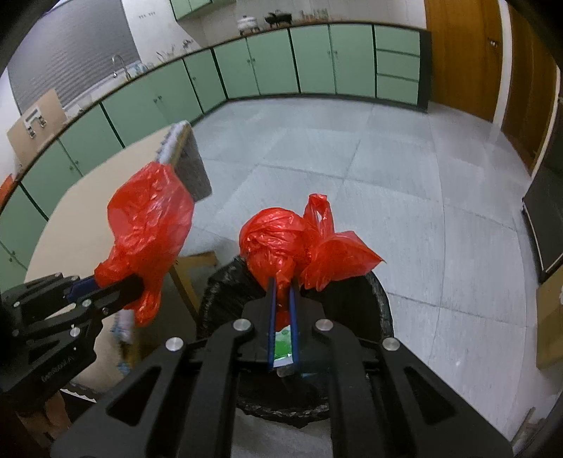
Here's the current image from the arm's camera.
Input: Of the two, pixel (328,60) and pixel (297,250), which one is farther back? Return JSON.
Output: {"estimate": "pixel (328,60)"}
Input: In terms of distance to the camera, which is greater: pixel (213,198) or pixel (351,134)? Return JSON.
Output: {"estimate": "pixel (351,134)"}
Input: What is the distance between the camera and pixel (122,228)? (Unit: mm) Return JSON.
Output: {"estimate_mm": 121}
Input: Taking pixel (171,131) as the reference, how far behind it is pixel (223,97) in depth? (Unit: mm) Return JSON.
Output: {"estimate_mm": 1697}
